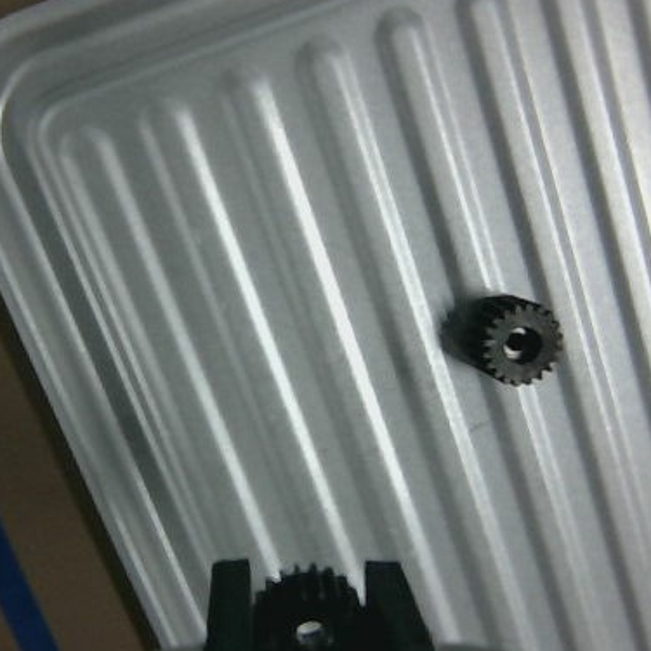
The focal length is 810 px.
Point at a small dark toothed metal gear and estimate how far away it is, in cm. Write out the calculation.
Location: (308, 610)
Endpoints: (254, 633), (360, 628)
Size in pixels = sqrt((360 - 254)^2 + (633 - 628)^2) = 106 px
True size ≈ 1.8 cm
Depth = focal length * true size / size in pixels = 810 * 1.8 / 106 = 13.8 cm
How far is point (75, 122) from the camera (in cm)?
19.3
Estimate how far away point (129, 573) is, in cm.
21.6
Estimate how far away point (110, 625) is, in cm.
22.3
